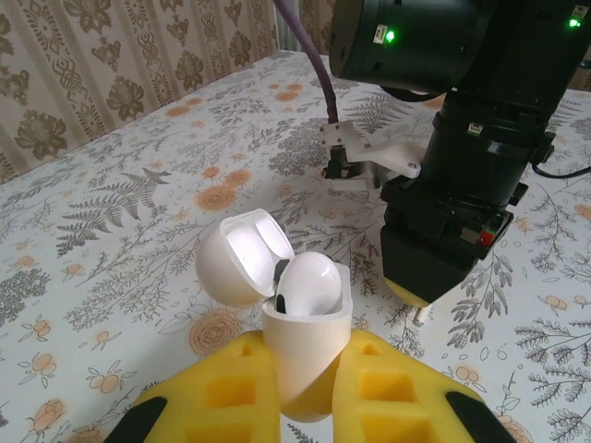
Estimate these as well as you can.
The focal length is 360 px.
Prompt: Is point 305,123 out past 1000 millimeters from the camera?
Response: No

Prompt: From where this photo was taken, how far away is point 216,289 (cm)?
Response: ~8.3 centimeters

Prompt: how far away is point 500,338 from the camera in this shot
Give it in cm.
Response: ~25.2 centimeters

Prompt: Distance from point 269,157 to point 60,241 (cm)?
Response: ~25.0 centimeters

